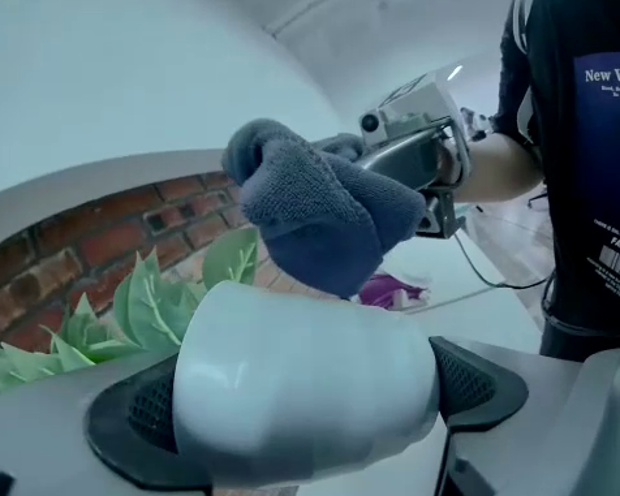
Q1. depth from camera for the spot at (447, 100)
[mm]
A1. approx. 113 millimetres

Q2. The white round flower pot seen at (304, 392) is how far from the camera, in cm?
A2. approx. 5.4 centimetres

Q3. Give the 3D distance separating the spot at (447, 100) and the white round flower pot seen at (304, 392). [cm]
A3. approx. 20.3 centimetres

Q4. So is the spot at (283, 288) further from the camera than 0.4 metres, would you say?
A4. yep

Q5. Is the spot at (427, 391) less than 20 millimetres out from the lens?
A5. nope

